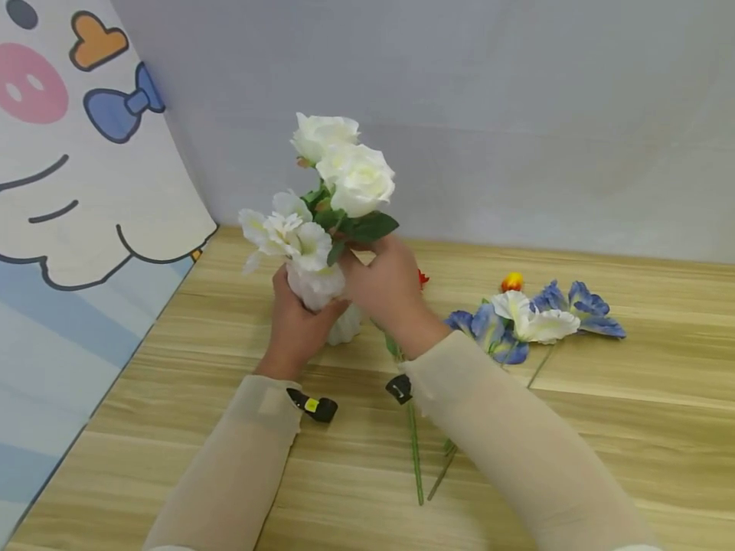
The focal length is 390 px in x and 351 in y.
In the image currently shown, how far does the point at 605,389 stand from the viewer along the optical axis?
51.2cm

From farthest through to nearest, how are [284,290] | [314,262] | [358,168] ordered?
[284,290] > [314,262] > [358,168]

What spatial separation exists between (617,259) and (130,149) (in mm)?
819

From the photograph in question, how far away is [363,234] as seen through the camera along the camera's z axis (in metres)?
0.371

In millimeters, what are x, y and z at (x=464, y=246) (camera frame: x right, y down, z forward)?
(175, -58, 694)

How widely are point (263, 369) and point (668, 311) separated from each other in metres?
0.623

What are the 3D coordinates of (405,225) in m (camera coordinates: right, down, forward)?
(0.071, -0.104, 0.725)

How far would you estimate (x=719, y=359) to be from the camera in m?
0.522

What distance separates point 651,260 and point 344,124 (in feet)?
1.959

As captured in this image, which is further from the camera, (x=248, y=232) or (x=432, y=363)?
(x=248, y=232)

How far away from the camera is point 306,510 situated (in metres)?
0.470

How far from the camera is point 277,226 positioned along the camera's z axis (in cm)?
42.5

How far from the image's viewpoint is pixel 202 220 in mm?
776

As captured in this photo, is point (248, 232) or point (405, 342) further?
point (248, 232)

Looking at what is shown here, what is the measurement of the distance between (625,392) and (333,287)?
430mm

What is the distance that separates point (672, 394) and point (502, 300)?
26.7cm

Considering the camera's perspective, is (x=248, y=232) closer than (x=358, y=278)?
No

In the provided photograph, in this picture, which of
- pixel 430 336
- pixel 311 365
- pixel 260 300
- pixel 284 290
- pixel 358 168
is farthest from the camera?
pixel 260 300

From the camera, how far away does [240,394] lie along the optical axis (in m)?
0.459

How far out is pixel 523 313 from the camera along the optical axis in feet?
1.852

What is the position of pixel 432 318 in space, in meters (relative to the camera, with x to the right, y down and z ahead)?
(0.063, 0.046, 0.373)

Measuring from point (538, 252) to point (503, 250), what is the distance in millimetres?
66

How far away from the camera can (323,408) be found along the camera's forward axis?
49.4cm
